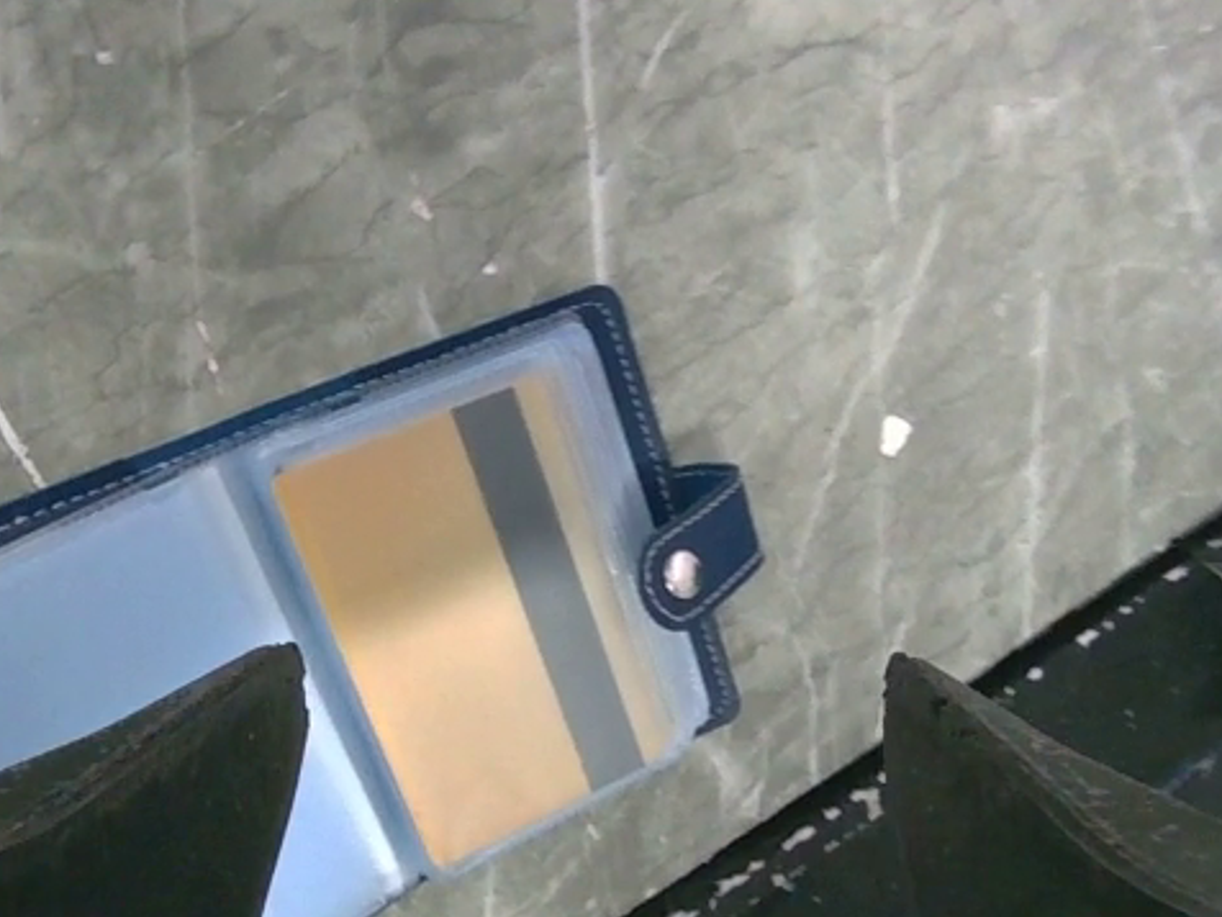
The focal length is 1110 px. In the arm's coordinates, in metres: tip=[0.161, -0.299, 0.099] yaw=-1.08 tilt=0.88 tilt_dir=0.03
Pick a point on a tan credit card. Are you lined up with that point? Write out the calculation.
Tan credit card: at (445, 525)
Going straight down, the gripper lands at: (429, 592)
Error right in the picture ≈ 0.002 m
Error up in the picture ≈ 0.012 m
Picture right, in the arm's axes = (cos(yaw), sin(yaw)) = (cos(-1.08), sin(-1.08)) = (0.471, -0.882)
Picture up, in the arm's axes = (-sin(yaw), cos(yaw)) = (0.882, 0.471)
Move = error right · picture right + error up · picture up = 0.002 · (0.471, -0.882) + 0.012 · (0.882, 0.471) = (0.012, 0.004) m
New position = tip + move = (0.161, -0.299) + (0.012, 0.004) = (0.173, -0.295) m
Distance to move = √(0.012² + 0.004²) = 0.013 m
Lined up (within 0.02 m)? 0.013 < 0.02, so yes
